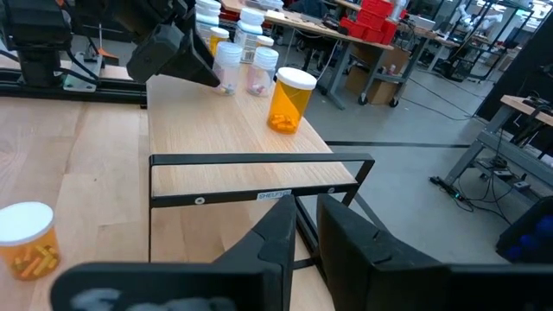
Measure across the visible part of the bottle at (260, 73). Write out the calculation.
True span ≈ 6.5 cm
Opposite edges: (256, 95), (266, 48)
Span in the image = √((266 - 256)² + (95 - 48)²) = 48 px
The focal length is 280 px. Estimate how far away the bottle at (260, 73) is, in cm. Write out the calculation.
Distance = focal length · true span / span in the image = 280 · 6.5 / 48 = 37.9 cm
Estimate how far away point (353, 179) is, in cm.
29.7
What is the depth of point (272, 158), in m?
0.23
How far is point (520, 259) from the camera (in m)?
1.75
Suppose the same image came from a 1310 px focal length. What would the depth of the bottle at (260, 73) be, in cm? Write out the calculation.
Distance = focal length · true span / span in the image = 1310 · 6.5 / 48 = 177.4 cm
